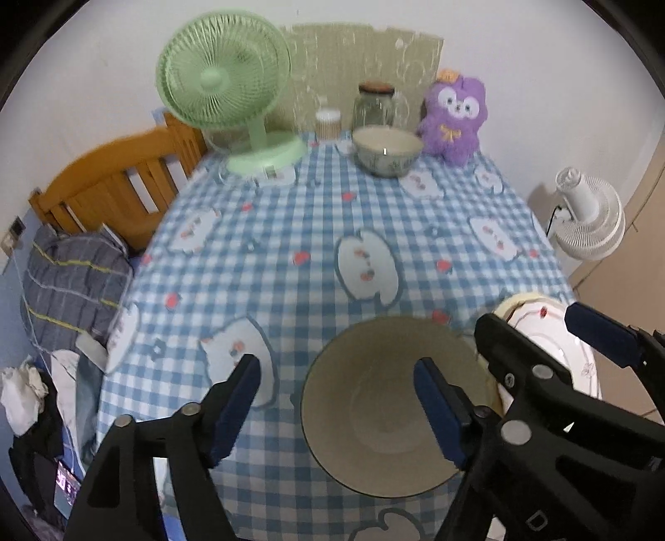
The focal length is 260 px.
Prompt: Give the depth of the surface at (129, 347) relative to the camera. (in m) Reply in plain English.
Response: Looks like 0.247 meters.

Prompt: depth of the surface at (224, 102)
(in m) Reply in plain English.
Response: Looks like 0.270 meters.

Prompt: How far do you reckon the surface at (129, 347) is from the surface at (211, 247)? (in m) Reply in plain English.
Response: Just about 0.185 meters.

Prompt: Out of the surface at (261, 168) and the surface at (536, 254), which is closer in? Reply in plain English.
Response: Going with the surface at (536, 254).

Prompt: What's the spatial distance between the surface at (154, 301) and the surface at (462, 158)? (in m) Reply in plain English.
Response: Somewhere around 0.618 meters.

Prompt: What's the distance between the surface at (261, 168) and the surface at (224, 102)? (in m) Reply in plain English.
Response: About 0.162 meters.

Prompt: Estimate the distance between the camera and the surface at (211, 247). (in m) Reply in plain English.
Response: That's 0.333 meters.

